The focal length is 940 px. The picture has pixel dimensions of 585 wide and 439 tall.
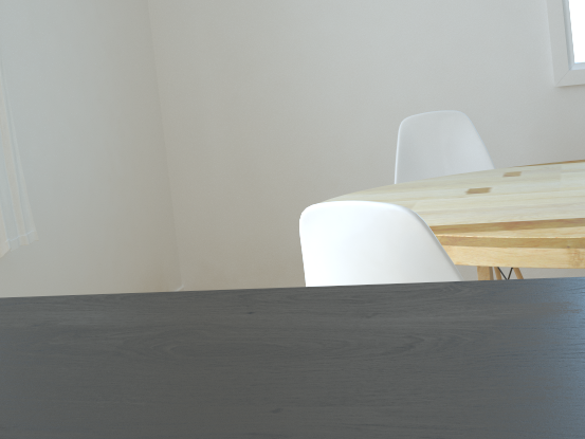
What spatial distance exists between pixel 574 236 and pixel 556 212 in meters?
0.28

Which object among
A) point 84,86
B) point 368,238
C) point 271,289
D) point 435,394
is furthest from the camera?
point 84,86

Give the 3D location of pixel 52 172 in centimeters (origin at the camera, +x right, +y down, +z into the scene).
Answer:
(-93, -18, 365)

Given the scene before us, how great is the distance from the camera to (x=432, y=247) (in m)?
1.63

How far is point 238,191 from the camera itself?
458 centimetres

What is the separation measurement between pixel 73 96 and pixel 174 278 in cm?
121

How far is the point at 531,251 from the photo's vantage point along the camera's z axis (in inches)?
79.9

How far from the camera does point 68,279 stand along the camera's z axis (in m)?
3.74

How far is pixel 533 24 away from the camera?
402 cm

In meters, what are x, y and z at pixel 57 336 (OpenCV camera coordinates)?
(-0.21, 0.10, 0.84)

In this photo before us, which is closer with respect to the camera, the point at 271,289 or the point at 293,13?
the point at 271,289

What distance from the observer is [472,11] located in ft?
13.4

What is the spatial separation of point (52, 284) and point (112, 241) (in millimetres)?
506

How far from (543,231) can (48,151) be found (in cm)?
218

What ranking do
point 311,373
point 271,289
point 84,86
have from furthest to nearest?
point 84,86 > point 271,289 > point 311,373

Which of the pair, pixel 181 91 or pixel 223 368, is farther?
pixel 181 91

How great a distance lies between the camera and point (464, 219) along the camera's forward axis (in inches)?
90.1

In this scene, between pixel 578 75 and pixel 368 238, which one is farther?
pixel 578 75

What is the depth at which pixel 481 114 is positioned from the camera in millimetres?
4166

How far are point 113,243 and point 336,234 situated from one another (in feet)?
8.30

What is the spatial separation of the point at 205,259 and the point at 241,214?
30 cm

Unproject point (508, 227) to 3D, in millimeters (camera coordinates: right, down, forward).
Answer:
(488, 18, 2138)

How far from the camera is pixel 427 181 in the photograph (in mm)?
2944
